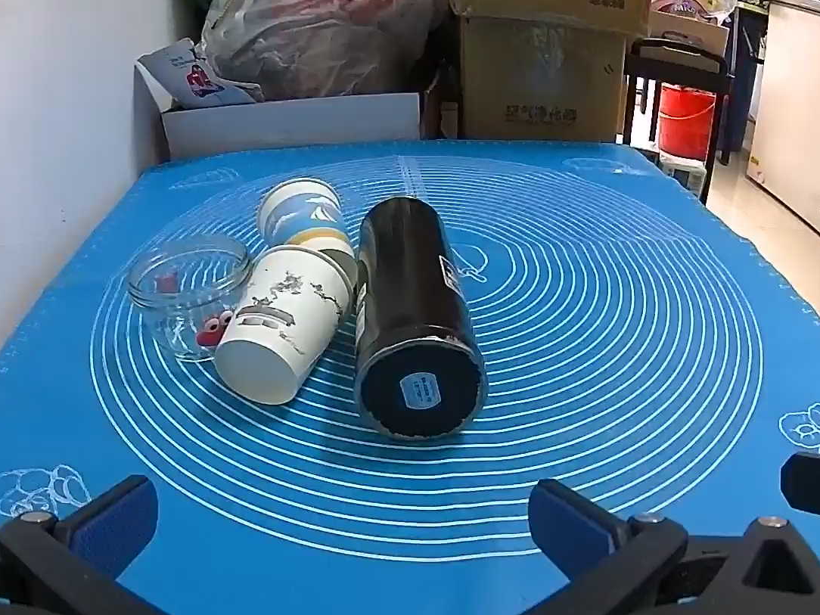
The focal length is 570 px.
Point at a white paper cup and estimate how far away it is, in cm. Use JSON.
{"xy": [281, 324], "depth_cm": 31.0}
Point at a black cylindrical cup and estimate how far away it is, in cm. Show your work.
Pixel: (411, 316)
Edges: (358, 318), (469, 318)
Apparent size = 469 - 358 = 111 px
Actual size ≈ 5.9 cm
Depth = focal length · actual size / apparent size = 570 · 5.9 / 111 = 30.3 cm
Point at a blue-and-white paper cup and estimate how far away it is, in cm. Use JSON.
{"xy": [302, 213], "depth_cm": 40.8}
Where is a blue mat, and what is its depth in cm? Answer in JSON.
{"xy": [608, 337], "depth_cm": 36.2}
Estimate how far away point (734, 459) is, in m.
0.26
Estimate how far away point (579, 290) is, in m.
0.41
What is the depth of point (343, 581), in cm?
23.6
